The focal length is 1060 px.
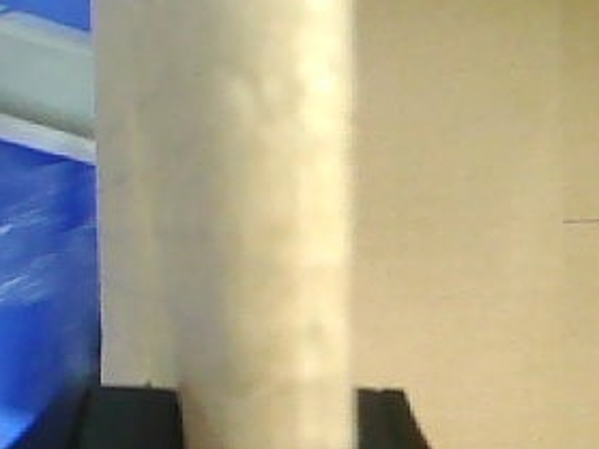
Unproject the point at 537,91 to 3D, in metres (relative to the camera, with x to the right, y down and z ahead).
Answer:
(0.073, -0.041, 0.335)

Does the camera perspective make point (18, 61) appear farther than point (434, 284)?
Yes

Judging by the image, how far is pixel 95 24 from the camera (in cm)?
16.4

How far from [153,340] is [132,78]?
0.099ft

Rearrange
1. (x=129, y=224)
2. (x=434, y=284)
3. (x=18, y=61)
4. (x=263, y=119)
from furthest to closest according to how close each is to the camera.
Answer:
(x=18, y=61) > (x=434, y=284) > (x=129, y=224) > (x=263, y=119)

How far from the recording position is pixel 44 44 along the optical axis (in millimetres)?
519

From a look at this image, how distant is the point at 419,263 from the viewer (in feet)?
1.051

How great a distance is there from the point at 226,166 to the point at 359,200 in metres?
0.229

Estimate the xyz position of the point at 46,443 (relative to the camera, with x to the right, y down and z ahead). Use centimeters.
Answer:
(-2.3, 2.0, 9.4)

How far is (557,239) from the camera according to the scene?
0.333m

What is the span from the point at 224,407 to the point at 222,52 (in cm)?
3.0

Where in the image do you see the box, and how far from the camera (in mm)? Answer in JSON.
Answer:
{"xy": [226, 76], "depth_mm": 86}

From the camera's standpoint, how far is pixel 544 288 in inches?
13.05

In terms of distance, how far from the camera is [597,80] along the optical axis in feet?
1.125

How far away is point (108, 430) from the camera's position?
97 millimetres

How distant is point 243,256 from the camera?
3.39 inches

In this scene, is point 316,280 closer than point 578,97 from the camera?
Yes
